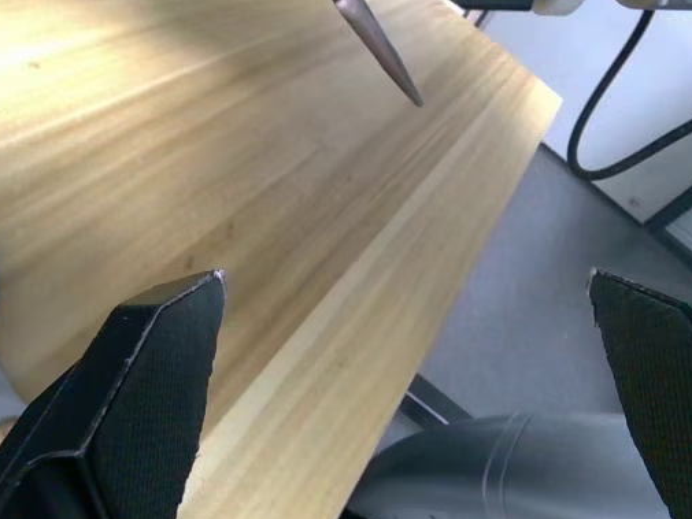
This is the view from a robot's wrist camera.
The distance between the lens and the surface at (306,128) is 12.7 in.
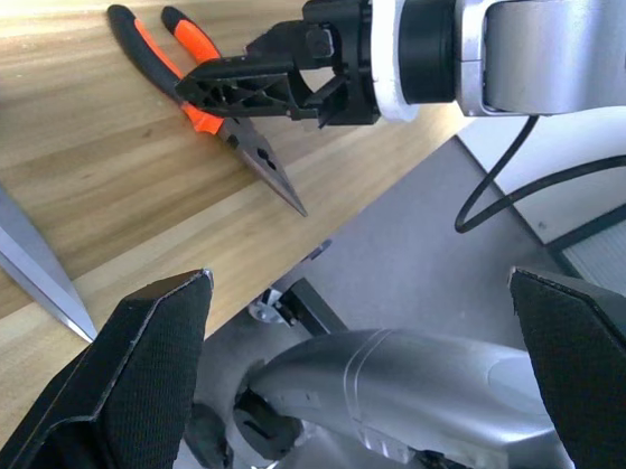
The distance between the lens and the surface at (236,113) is 9.3 in.
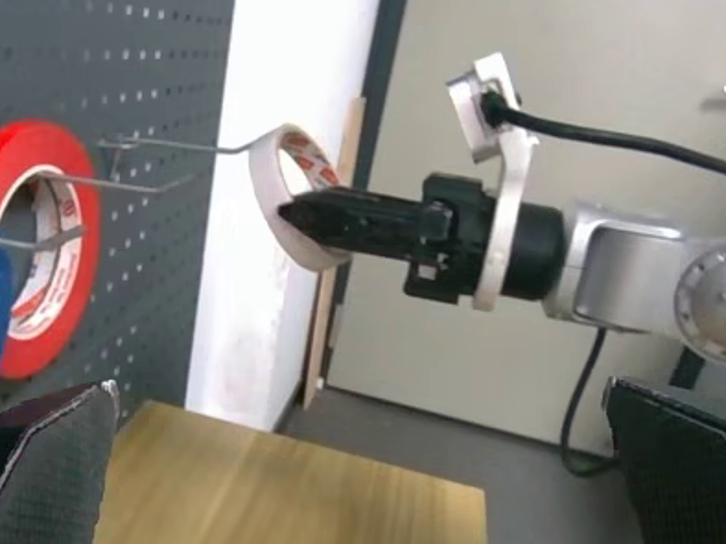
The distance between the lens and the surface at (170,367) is 23.8 in.
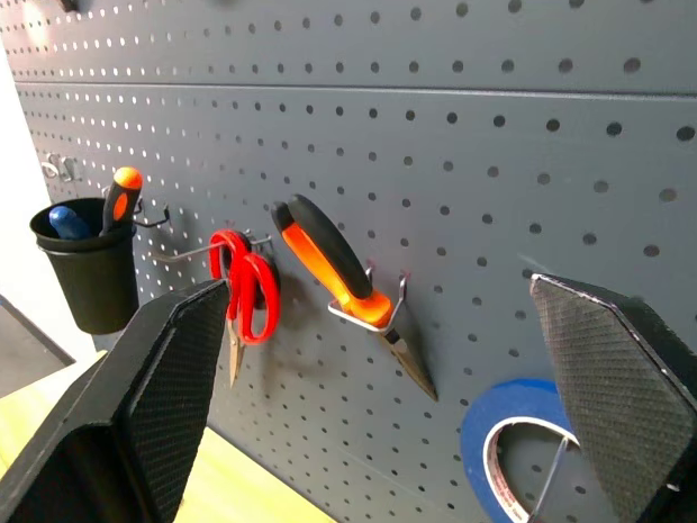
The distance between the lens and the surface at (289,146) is 11.5 in.
